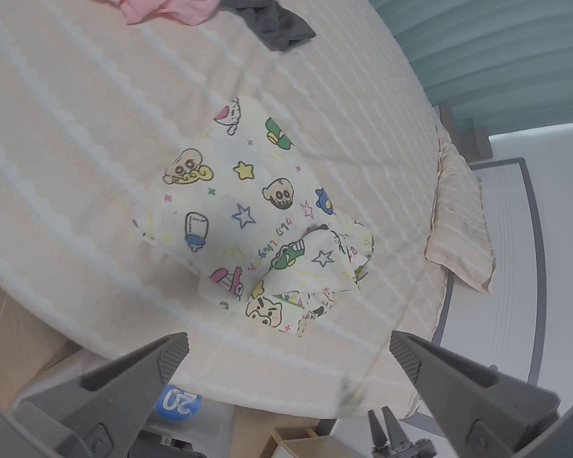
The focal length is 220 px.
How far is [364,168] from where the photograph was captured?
44.0 cm

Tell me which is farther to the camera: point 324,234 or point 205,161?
point 324,234

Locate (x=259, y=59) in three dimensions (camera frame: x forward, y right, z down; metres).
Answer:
(0.292, -0.044, -0.272)

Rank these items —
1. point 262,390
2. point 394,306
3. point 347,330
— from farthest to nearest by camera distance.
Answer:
point 394,306 → point 347,330 → point 262,390

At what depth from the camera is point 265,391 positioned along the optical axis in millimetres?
272

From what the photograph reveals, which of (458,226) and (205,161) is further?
(458,226)

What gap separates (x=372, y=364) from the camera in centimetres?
43.8

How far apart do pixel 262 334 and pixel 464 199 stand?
990 millimetres

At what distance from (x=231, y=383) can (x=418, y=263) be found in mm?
609

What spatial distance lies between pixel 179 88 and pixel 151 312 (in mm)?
261

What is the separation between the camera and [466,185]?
0.828 meters

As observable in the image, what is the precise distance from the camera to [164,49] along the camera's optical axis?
0.207 m

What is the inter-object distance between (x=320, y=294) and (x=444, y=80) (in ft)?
5.222

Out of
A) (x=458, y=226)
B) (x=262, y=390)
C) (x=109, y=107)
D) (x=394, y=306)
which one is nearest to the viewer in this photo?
(x=109, y=107)

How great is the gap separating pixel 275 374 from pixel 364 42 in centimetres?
89.4

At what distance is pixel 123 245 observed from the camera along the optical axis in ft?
0.602

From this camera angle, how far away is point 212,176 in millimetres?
206

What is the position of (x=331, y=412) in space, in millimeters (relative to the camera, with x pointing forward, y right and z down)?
(363, 93, 386)

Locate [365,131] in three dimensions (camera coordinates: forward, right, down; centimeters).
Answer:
(45.6, 18.0, -22.5)

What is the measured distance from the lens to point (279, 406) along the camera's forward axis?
28.8cm

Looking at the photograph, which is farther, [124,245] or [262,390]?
[262,390]

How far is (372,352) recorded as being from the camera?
1.441ft

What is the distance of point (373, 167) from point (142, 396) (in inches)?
20.46
